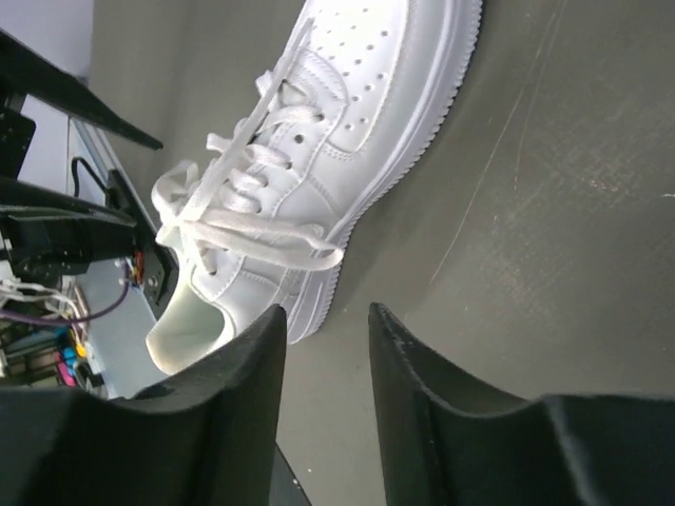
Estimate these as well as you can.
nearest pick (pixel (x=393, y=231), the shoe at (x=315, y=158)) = The shoe at (x=315, y=158)
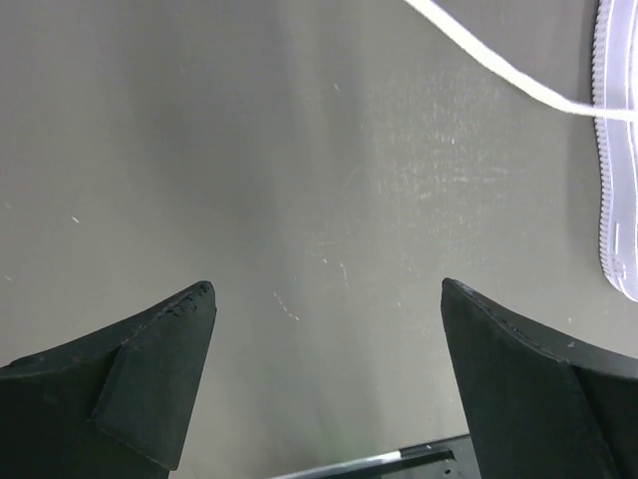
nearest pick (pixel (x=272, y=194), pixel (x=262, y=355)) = Pixel (x=272, y=194)
